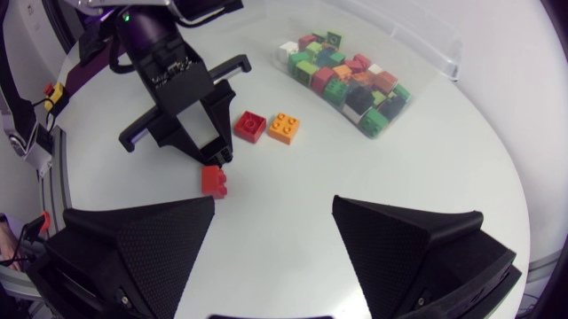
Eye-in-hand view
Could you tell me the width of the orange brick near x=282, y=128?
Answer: about 3.3 centimetres
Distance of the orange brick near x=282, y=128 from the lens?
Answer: about 26.1 centimetres
